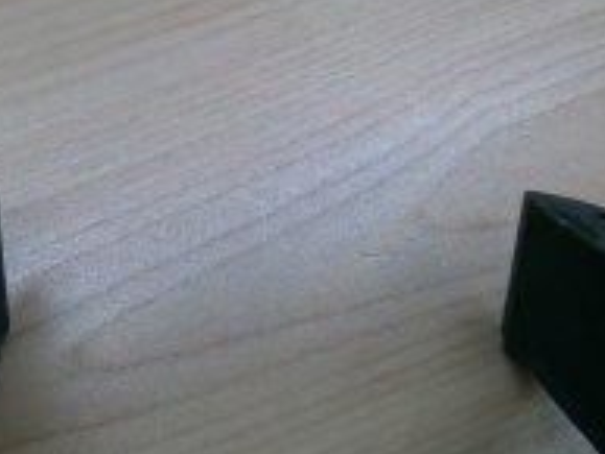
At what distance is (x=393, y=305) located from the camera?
0.110m

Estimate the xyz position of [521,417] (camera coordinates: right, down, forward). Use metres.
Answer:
(0.031, 0.027, 0.105)

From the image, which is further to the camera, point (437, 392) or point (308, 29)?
point (308, 29)

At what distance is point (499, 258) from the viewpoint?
0.381 feet

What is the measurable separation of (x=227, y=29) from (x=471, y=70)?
0.047m

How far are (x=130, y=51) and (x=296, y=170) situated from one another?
3.9 cm

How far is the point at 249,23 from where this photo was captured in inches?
5.16

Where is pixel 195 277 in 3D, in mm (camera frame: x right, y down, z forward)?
(-17, 8, 107)

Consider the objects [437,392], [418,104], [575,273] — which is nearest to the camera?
[575,273]

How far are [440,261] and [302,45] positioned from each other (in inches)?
1.91

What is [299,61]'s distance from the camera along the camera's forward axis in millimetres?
128

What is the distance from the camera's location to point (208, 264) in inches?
4.25

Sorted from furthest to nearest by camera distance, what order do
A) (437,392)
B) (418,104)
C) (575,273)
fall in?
1. (418,104)
2. (437,392)
3. (575,273)

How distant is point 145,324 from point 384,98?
0.060 m

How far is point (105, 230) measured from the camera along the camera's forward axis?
0.108 meters

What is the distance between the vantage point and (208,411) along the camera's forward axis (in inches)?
3.86

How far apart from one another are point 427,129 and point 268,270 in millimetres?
40

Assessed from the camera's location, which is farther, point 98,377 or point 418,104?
point 418,104

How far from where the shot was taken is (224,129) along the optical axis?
0.119m

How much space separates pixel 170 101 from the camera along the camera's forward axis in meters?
0.120

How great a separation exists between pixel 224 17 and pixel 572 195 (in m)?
0.070

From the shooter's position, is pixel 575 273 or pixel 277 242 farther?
pixel 277 242

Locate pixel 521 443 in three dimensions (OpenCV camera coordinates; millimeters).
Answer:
(30, 30, 104)
